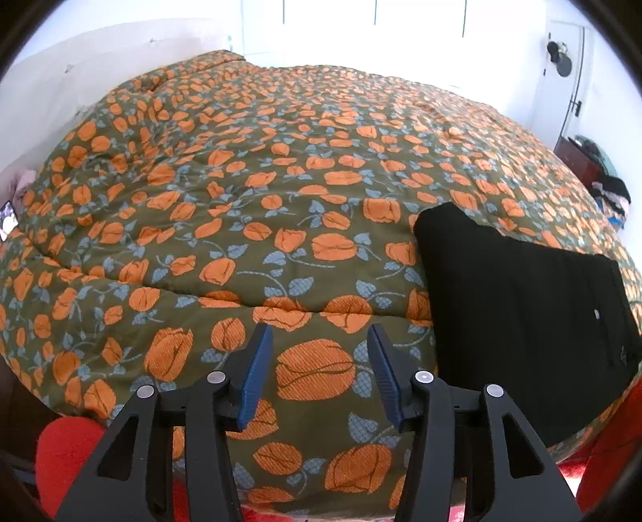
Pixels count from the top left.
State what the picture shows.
A wide-angle view of a bed with a green and orange floral cover and a folded black garment on it, with two black gripper jaws in the foreground.
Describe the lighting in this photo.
Bright, with overexposed white areas in the background
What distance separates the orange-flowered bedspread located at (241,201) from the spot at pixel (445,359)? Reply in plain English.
approx 284 mm
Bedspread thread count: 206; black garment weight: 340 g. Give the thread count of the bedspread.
206
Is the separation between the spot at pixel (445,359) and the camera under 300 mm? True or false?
True.
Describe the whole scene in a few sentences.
A bed covered in a dark green spread with orange flowers and blue-grey leaves fills most of the view, and a folded black garment lies on its right side. Black gripper jaws with blue tips reach in from the bottom, with red material near the lower corners. The room behind is white, with a door and a pile of items at the right.
